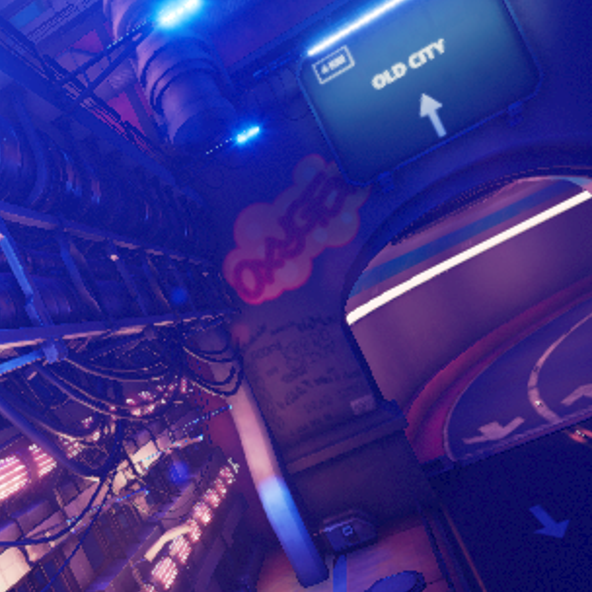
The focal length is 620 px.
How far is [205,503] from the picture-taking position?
22.5 m

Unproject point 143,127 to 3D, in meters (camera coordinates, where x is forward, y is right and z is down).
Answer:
(29.58, -7.35, -7.80)

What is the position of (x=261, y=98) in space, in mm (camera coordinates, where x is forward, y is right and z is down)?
(26910, -1649, -7944)

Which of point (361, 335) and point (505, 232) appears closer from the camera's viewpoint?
point (361, 335)

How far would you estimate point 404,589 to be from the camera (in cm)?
1995

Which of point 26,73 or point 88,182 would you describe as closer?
point 26,73

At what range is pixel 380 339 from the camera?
43.7 meters

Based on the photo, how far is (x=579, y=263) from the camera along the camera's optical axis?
212ft

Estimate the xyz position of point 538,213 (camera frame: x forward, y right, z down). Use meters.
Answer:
(63.76, 21.35, -7.02)

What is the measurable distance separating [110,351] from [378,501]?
17.0 meters

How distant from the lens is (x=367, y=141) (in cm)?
2638

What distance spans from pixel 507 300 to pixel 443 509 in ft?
121

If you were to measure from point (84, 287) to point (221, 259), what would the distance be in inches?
641

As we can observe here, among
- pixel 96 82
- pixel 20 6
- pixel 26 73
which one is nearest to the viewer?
pixel 26 73

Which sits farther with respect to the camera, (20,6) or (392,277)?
(392,277)

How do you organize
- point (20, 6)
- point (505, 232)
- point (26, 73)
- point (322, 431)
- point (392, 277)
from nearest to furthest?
point (26, 73) → point (322, 431) → point (20, 6) → point (392, 277) → point (505, 232)

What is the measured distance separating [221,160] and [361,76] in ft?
20.7

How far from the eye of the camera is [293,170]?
27.2 meters

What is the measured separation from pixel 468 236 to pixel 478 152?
32344 mm

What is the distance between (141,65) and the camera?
24220mm

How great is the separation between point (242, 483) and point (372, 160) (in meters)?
15.5

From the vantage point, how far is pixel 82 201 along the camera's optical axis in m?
12.4

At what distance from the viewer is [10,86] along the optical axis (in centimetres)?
1036
